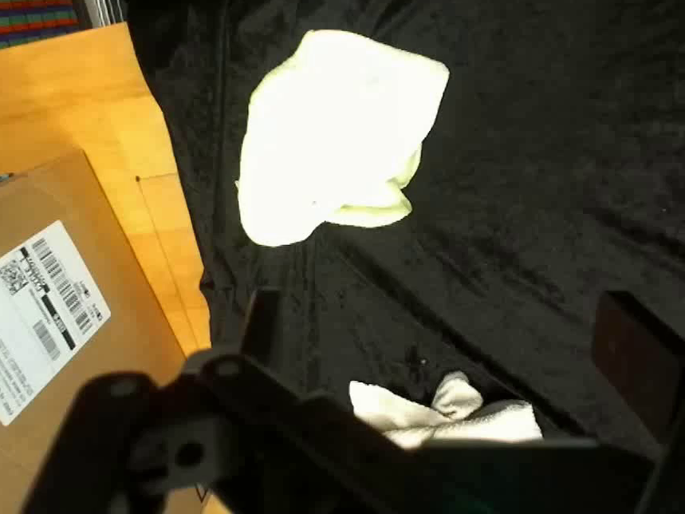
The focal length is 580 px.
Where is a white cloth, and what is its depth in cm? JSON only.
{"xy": [347, 101], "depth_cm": 47.3}
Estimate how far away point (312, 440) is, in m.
0.087
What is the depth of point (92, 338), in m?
0.520
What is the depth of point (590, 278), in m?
0.541
